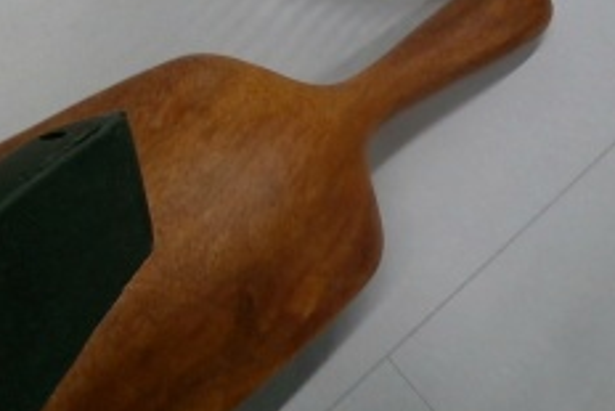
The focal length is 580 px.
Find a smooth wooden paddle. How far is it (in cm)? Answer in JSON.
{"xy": [250, 139], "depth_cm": 14.2}
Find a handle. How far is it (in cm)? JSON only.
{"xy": [494, 19], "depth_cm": 19.1}
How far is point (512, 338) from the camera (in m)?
0.180
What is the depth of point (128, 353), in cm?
11.6
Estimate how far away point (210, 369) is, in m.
0.123
